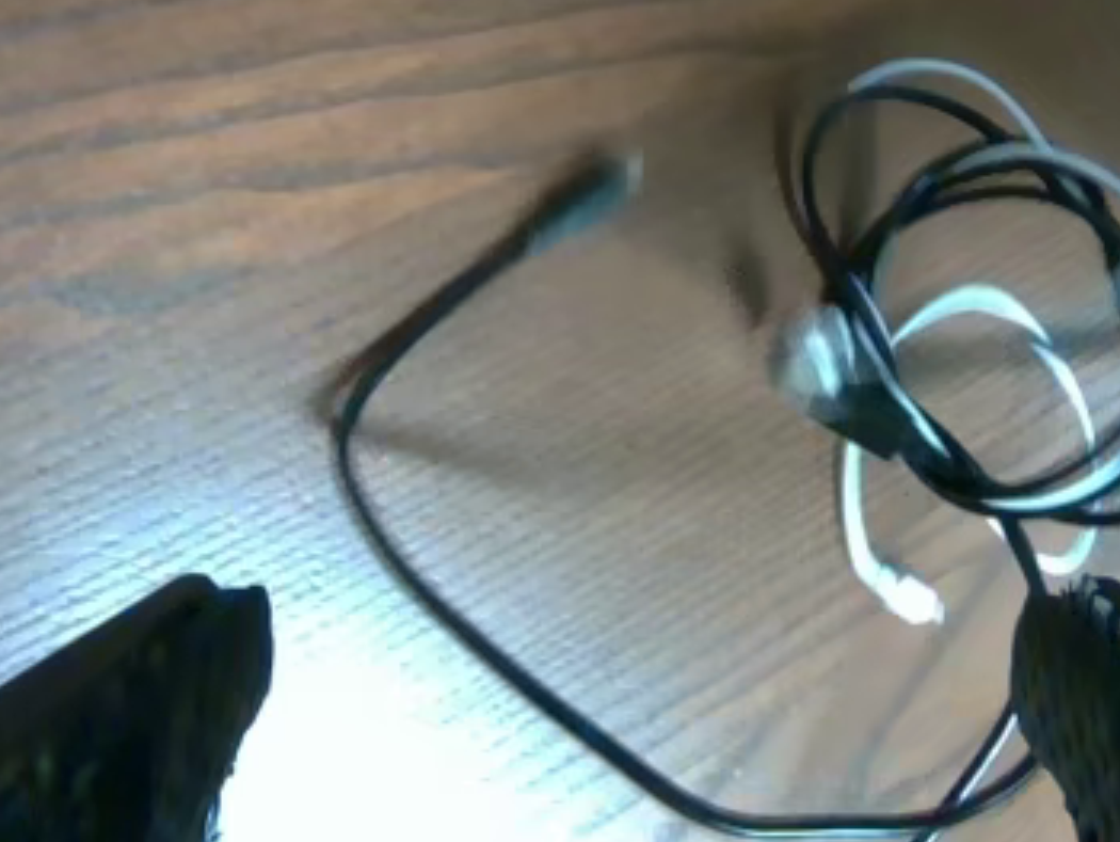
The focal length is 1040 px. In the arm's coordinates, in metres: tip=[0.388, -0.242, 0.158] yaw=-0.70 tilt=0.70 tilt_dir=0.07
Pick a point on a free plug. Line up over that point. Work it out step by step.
Free plug: at (593, 184)
Where the gripper would land: (273, 418)
Offset right in the picture ~ 0.079 m
Offset up in the picture ~ 0.058 m
Picture right, in the arm's axes = (cos(yaw), sin(yaw)) = (cos(-0.70), sin(-0.70)) = (0.765, -0.644)
Picture up, in the arm's axes = (-sin(yaw), cos(yaw)) = (0.644, 0.765)
Move = offset right * picture right + offset up * picture up = 0.079 * (0.765, -0.644) + 0.058 * (0.644, 0.765) = (0.098, -0.007) m
New position = tip + move = (0.388, -0.242) + (0.098, -0.007) = (0.486, -0.249) m
Distance to move = sqrt(0.098**2 + (-0.007)**2) = 0.098 m
Lined up to begin with (within 0.02 m)? 0.098 >= 0.02, so no
